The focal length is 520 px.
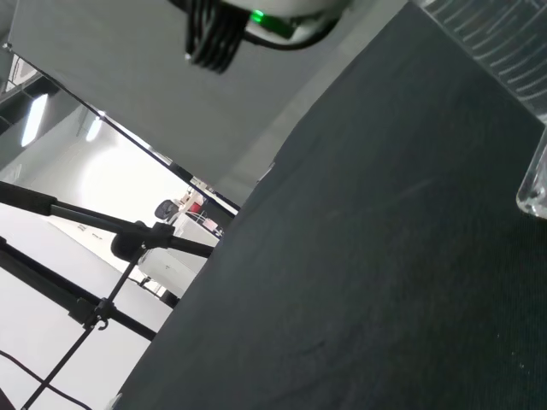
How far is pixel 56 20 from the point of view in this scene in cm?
220.0

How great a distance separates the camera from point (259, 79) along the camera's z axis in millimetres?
2020

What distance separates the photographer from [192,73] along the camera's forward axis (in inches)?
83.25

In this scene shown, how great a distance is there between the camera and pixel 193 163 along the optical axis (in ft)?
8.080

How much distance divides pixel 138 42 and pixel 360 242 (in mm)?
2075

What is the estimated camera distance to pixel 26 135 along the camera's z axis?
6.733 meters

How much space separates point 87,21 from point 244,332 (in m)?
2.146

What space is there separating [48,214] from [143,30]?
1.474m

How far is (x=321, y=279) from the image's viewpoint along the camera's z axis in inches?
10.02

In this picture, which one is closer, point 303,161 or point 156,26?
point 303,161

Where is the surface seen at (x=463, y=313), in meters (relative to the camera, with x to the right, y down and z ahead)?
(0.050, 0.029, 0.140)

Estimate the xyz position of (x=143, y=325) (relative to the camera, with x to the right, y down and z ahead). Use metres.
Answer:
(-0.254, 0.231, 1.005)

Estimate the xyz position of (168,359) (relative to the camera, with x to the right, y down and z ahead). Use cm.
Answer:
(-9.4, 13.5, 46.0)

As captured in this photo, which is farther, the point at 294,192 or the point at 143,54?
the point at 143,54

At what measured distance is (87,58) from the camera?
7.452 ft

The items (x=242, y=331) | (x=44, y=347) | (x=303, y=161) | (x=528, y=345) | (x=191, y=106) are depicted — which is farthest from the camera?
(x=191, y=106)

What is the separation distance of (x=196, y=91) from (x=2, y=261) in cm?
140.4

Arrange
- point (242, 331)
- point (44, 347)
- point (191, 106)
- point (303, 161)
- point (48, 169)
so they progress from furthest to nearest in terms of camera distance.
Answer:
point (48, 169) > point (191, 106) > point (44, 347) > point (303, 161) > point (242, 331)

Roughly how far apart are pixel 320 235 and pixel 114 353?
6.714 ft

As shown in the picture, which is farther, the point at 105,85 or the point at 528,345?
the point at 105,85

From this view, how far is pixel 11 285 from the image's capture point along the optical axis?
2127mm

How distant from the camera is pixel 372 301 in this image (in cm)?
19.2

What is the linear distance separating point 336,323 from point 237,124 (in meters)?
2.046
